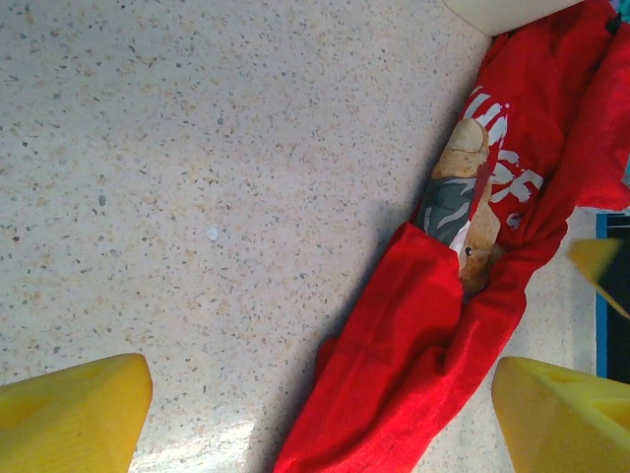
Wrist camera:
the surface at (189,43) vs the red t-shirt at pixel (443,326) farther: the red t-shirt at pixel (443,326)
the surface at (279,171) vs the surface at (433,299) farther: the surface at (433,299)
the surface at (71,236) vs the surface at (482,365) farther: the surface at (482,365)
the surface at (185,350) camera range: 226 mm
estimated depth of the surface at (217,275): 238 mm
point-to-point distance the surface at (279,171)–the red t-shirt at pixel (443,326): 185 mm
